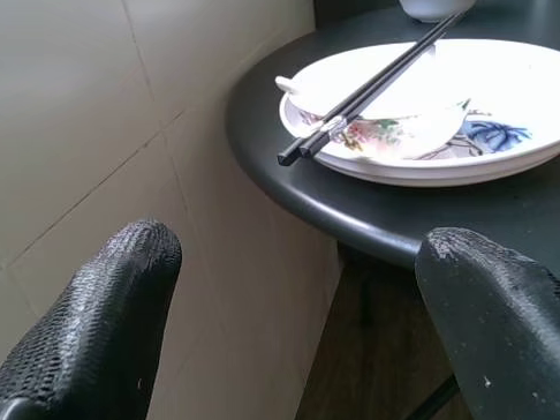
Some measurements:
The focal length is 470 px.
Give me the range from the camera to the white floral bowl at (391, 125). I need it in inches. 11.0 in
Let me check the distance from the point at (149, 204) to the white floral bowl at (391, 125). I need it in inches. 10.0 in
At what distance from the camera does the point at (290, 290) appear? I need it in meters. 0.846 m
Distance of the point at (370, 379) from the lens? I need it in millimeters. 924 mm
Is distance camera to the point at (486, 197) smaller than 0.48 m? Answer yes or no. Yes
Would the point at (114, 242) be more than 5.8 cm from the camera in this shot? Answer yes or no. Yes
